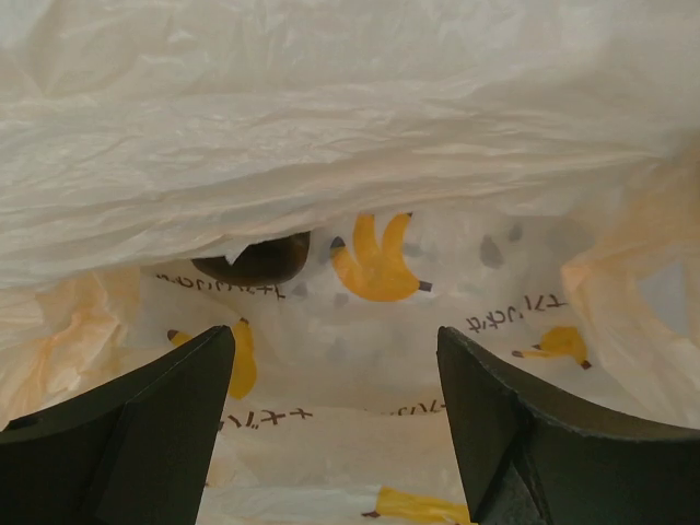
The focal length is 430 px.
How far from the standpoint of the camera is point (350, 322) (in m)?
0.250

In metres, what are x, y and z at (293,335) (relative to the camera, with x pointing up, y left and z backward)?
(-0.040, 0.037, -0.247)

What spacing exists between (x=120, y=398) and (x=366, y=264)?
174 mm

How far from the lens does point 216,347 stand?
0.130 meters

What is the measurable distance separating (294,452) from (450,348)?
7.9cm

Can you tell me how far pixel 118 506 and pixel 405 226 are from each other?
0.195 metres

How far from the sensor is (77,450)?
6.5 cm

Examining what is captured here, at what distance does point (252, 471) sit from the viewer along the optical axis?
0.523ft

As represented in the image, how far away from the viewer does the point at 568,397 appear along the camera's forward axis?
83 millimetres

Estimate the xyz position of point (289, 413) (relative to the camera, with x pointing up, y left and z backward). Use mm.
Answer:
(-62, 28, -178)

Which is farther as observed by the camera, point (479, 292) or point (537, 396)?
point (479, 292)

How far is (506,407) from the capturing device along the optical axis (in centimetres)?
8.4

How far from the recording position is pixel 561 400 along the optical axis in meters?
0.083

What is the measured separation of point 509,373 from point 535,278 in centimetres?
15.0

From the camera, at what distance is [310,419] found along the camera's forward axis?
17.7cm

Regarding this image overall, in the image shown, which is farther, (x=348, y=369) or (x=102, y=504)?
(x=348, y=369)

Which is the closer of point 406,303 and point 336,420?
point 336,420
